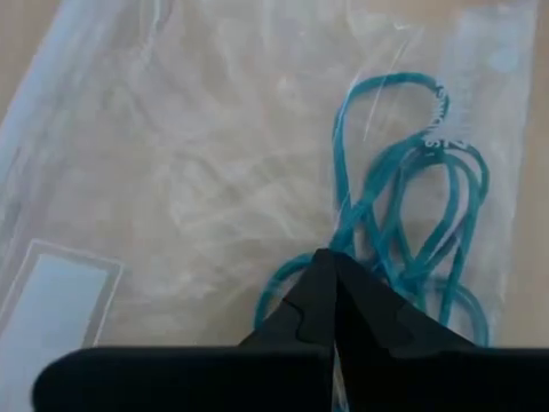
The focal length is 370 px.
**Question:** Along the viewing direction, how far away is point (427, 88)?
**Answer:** The camera is 121 millimeters from point (427, 88).

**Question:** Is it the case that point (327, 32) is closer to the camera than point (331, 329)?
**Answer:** nope

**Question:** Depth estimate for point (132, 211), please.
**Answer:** It's about 114 millimeters away.

